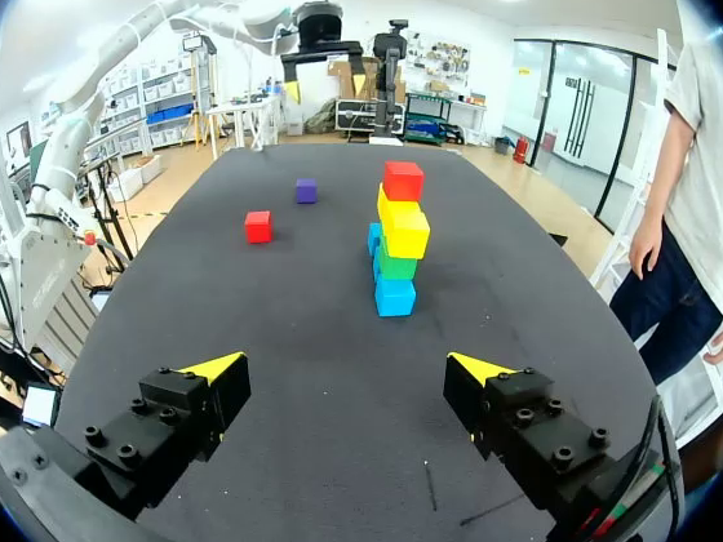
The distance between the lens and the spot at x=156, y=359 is 0.189 m.
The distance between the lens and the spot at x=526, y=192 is 2.733 m.
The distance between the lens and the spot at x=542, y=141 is 3.364 m.
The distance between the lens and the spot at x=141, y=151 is 3.219 m.
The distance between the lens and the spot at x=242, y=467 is 0.138 m.
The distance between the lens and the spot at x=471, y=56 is 3.270 m.
